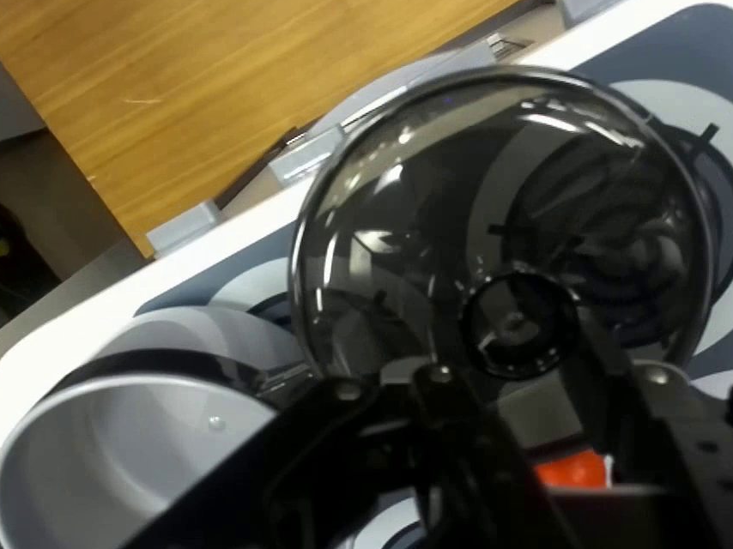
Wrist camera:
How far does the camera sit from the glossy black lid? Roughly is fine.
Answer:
16 cm
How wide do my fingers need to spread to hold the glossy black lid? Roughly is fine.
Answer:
11 cm
